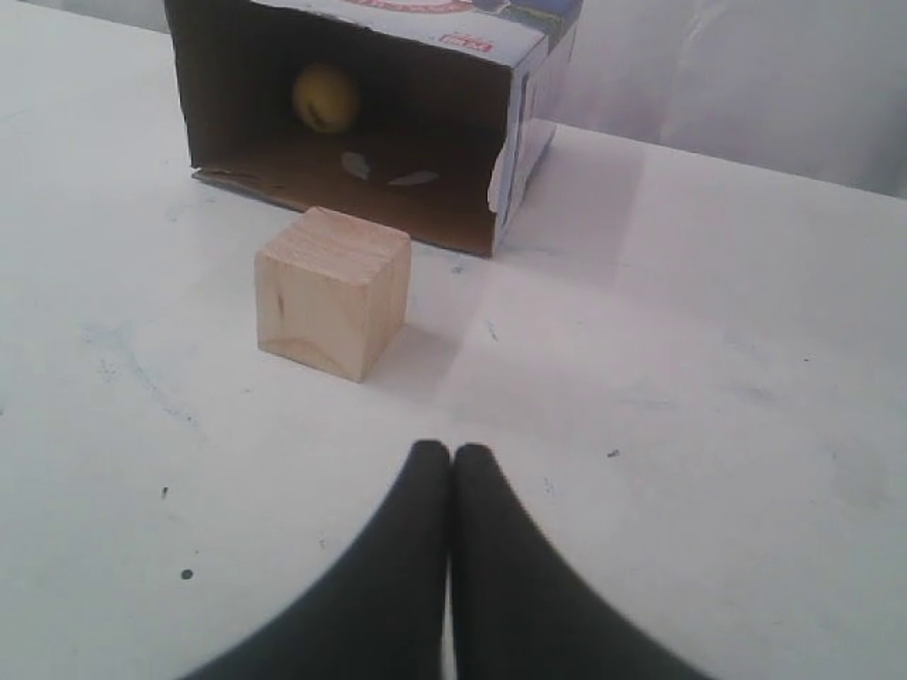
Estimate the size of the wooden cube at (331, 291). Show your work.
Physical span ~ 8.5 cm
Edge pixels: (256, 270), (404, 313)
Apparent span = sqrt((404 - 256)**2 + (313 - 270)**2) = 154 px
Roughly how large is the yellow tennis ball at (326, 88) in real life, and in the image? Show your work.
Physical span ~ 5.4 cm
Edge pixels: (326, 64), (326, 132)
Apparent span = 132 - 64 = 68 px
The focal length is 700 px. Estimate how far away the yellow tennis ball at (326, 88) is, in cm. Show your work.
Distance from the camera = focal length * physical span / apparent span = 700 * 5.4 / 68 = 55.6 cm
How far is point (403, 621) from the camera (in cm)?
6.7
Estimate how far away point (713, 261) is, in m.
0.51
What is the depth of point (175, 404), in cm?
33.2
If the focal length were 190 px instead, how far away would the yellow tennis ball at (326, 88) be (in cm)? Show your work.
Distance from the camera = focal length * physical span / apparent span = 190 * 5.4 / 68 = 15.1 cm
